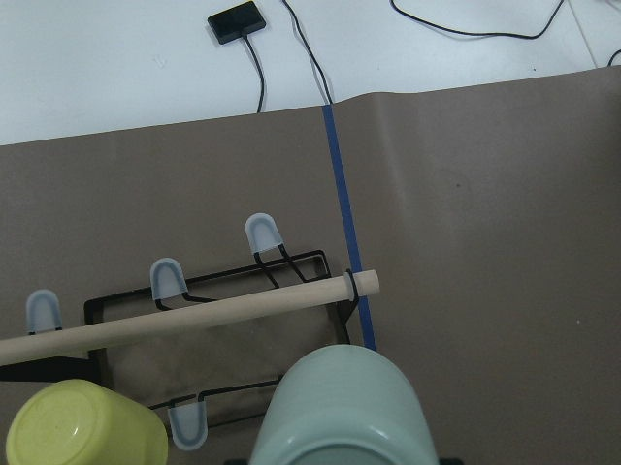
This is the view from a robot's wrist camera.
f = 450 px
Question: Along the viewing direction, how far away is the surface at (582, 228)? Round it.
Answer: 0.45 meters.

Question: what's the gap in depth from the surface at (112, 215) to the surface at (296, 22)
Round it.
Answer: 0.20 meters.

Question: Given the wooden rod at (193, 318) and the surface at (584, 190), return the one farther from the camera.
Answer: The surface at (584, 190).

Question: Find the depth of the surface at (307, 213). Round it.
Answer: 0.46 meters.

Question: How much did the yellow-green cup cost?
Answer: The photo doesn't show what the yellow-green cup cost, so I can't tell.

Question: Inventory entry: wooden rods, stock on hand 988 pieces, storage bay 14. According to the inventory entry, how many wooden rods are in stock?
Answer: The entry lists 988 pieces in stock.

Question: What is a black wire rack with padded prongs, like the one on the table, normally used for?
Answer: It is normally used for holding cups or mugs, often upside down so they can dry.

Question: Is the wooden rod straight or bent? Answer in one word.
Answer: Straight

